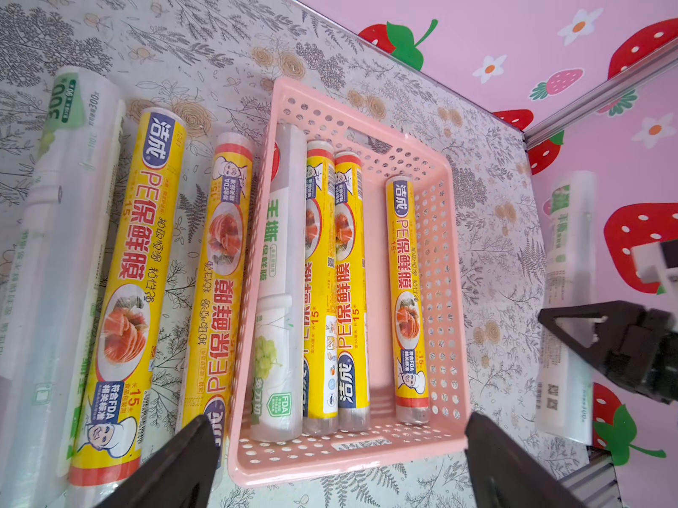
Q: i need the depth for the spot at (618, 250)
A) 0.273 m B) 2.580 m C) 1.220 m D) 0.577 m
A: D)
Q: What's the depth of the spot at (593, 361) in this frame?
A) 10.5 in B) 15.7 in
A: A)
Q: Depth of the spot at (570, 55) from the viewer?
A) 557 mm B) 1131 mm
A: A)
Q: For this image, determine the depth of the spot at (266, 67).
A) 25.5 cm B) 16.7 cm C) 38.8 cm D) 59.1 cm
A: C)
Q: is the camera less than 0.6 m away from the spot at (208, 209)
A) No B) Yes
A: B)
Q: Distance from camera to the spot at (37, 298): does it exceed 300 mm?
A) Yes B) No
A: B)
